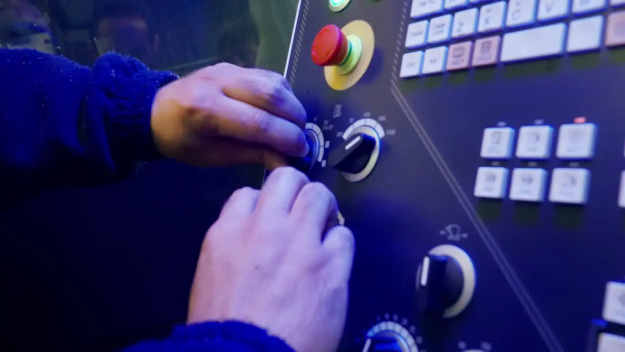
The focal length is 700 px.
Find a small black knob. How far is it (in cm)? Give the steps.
Position in the image: (438, 285)
Endpoints: (430, 316), (446, 255)
Size in the image = √((446 − 430)² + (316 − 255)²) = 63 px
True size ≈ 3.6 cm
Distance from the camera = focal length × true size ÷ size in the image = 700 × 3.6 ÷ 63 = 40.0 cm
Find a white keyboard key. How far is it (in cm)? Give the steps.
Position in the image: (533, 43)
Endpoints: (501, 51), (566, 35)
Size in the image = √((566 − 501)² + (51 − 35)²) = 67 px
True size ≈ 4.0 cm
Distance from the camera = focal length × true size ÷ size in the image = 700 × 4.0 ÷ 67 = 41.8 cm
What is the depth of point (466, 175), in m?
0.434
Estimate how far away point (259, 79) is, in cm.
52.8
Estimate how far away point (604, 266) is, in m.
0.370
